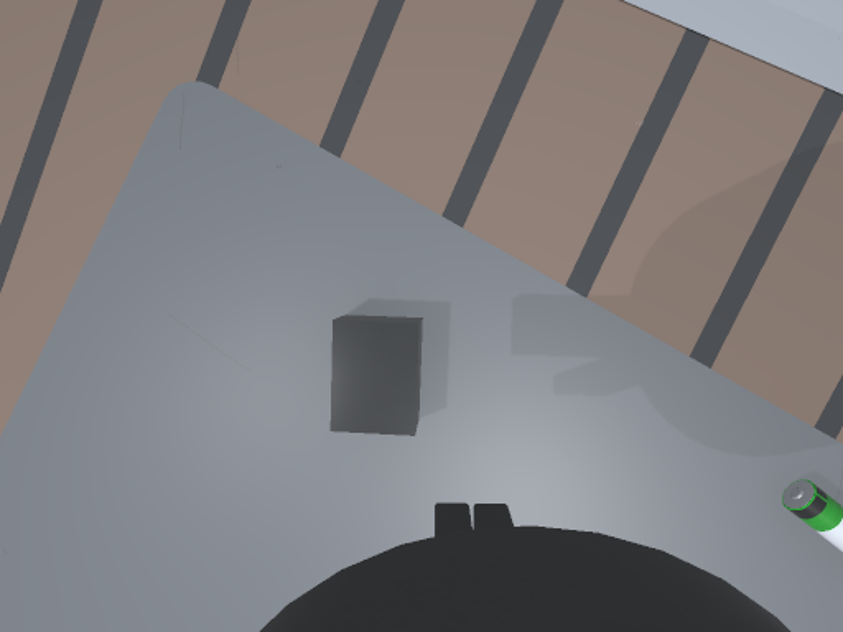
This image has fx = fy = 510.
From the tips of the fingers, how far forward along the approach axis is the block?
about 5.8 centimetres
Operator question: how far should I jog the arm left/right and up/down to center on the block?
left: 3.2 centimetres, up: 2.7 centimetres
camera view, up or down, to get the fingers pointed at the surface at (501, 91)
up
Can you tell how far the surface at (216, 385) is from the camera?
about 22.3 centimetres
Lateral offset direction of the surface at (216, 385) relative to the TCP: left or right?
left
